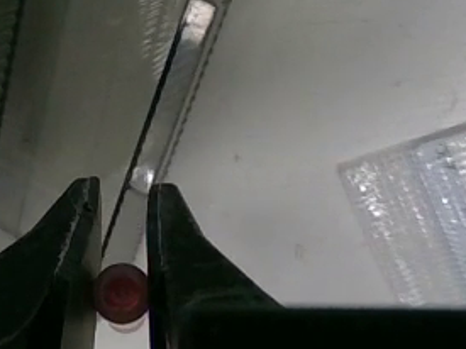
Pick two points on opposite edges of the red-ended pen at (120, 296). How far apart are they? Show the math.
True size ≈ 1.2 cm
Opposite edges: (120, 263), (120, 326)
Size in pixels = 326 − 263 = 63 px
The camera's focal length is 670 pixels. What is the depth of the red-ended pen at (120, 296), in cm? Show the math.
Distance from the camera = focal length × true size / size in pixels = 670 × 1.2 / 63 = 12.8 cm
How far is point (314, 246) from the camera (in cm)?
26.3
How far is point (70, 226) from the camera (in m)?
0.11
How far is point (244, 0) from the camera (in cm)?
24.3
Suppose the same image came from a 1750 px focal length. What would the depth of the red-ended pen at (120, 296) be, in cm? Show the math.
Distance from the camera = focal length × true size / size in pixels = 1750 × 1.2 / 63 = 33.3 cm
